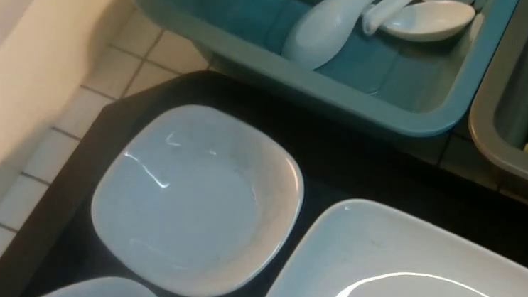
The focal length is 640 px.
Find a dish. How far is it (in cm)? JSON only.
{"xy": [197, 200], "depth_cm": 44.8}
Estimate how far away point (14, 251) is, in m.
0.41
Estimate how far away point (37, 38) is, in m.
0.40
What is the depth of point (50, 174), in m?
0.46
